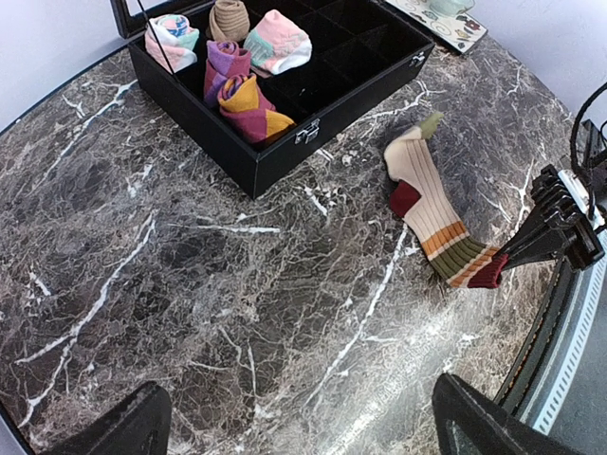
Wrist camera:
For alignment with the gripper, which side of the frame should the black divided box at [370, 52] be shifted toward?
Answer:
Left
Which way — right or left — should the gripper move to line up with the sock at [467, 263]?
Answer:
Right
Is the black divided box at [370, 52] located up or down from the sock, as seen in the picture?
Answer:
Up
